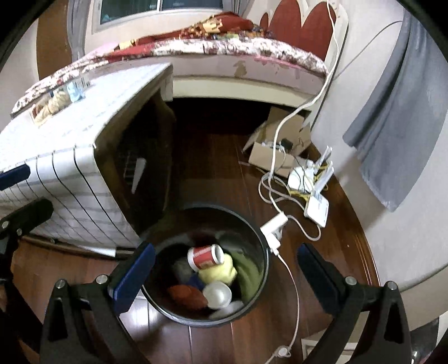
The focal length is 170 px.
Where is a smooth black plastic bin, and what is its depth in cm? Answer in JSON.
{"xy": [263, 252], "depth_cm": 29.3}
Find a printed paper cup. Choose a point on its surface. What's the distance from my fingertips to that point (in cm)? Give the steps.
Where the fingertips would meet: at (227, 240), depth ≈ 12.9 cm
Printed paper cup: at (206, 257), depth ≈ 42.4 cm
Ahead = object depth - fingertip depth = 42.4 - 12.9 = 29.5 cm
Right of the fingertips ≈ -5.2 cm
Down from the fingertips ≈ 13.0 cm
Distance = sqrt(ahead^2 + right^2 + down^2) = sqrt(29.5^2 + (-5.2)^2 + 13.0^2) = 32.7 cm
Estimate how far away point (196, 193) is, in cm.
65.8
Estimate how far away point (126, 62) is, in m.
0.453
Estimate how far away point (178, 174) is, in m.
0.706
